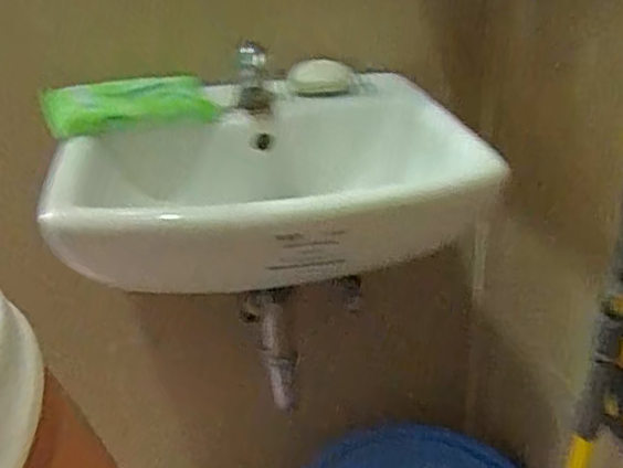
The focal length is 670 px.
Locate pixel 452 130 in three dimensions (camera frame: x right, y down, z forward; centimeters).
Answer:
(15.0, -11.0, 71.4)

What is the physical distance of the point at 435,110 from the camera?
28.28 inches

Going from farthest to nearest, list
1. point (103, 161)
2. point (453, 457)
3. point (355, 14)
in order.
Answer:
point (453, 457), point (355, 14), point (103, 161)

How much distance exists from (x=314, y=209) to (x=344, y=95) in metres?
0.24

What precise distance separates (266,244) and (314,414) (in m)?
0.56

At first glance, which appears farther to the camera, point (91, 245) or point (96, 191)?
point (96, 191)

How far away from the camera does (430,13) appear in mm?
604

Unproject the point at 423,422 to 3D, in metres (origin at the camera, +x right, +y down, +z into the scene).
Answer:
(0.171, 0.288, 1.020)

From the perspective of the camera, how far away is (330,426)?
106.0 centimetres

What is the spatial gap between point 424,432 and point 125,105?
2.119 feet

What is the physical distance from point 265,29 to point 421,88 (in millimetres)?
285

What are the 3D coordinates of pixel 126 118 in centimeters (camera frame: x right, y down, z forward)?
(-19.5, -12.2, 70.3)

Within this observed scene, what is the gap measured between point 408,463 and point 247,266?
1.717 feet

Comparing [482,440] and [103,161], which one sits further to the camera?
[482,440]

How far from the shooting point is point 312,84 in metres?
0.77

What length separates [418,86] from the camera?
2.458 feet

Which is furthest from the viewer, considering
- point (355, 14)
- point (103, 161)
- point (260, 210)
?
point (355, 14)

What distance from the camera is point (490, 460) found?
3.153ft

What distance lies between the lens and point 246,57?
2.405 ft

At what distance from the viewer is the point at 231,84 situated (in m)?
0.78

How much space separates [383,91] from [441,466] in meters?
0.55

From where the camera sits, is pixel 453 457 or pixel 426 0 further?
pixel 453 457

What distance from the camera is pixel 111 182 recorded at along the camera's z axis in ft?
2.38
